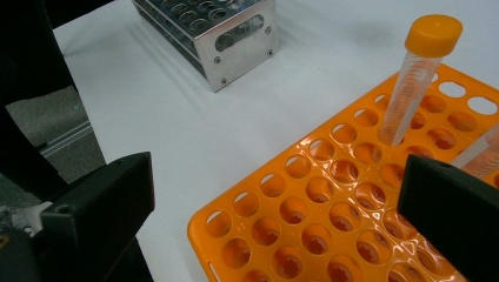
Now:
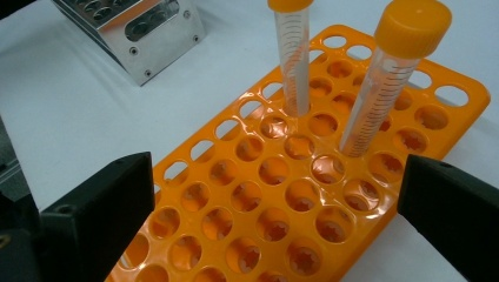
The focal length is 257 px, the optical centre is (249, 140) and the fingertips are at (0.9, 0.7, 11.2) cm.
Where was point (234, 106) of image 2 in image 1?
[323, 128]
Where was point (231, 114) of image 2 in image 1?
[322, 135]
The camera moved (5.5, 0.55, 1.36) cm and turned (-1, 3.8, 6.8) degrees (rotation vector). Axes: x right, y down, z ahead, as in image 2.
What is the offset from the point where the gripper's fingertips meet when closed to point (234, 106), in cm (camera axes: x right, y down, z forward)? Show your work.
Same point in image 1: (323, 128)
Lens distortion: small
Corrected for the turn = (323, 128) rotated by (1, -3.8, -6.8) degrees = (303, 116)
Disparity in x = 303 − 234 = 69 px
Pixels from centre = 303 − 249 = 54 px
Depth = (focal length × move right − pixels from centre × move ahead) / disparity = (257 × 5.5 − 54 × 1.36) / 69 = (1413.5 − 73.44) / 69 = 1340.06 / 69 = 19.4 cm
Right of the camera = (x − centre x) × depth / focal length = (234 − 249) × 19.4 / 257 = -1.1 cm
Down from the camera = (y − centre y) × depth / focal length = (106 − 140) × 19.4 / 257 = -2.6 cm
From the fingertips = (right, down, depth) − fingertips = (-1.1, -2.6, 19.4) − (0.9, 0.7, 11.2) = (-2.0, -3.3, 8.2) cm
Between the fingers? no
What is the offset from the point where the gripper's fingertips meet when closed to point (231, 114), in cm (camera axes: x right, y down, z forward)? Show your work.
Same point in image 1: (322, 135)
Lens distortion: small
Corrected for the turn = (322, 135) rotated by (1, -3.8, -6.8) degrees = (303, 123)
Disparity in x = 303 − 231 = 72 px
Pixels from centre = 303 − 249 = 54 px
Depth = (focal length × move right − pixels from centre × move ahead) / disparity = (257 × 5.5 − 54 × 1.36) / 72 = (1413.5 − 73.44) / 72 = 1340.06 / 72 = 18.6 cm
Right of the camera = (x − centre x) × depth / focal length = (231 − 249) × 18.6 / 257 = -1.3 cm
Down from the camera = (y − centre y) × depth / focal length = (114 − 140) × 18.6 / 257 = -1.9 cm
From the fingertips = (right, down, depth) − fingertips = (-1.3, -1.9, 18.6) − (0.9, 0.7, 11.2) = (-2.2, -2.6, 7.4) cm
Between the fingers? no
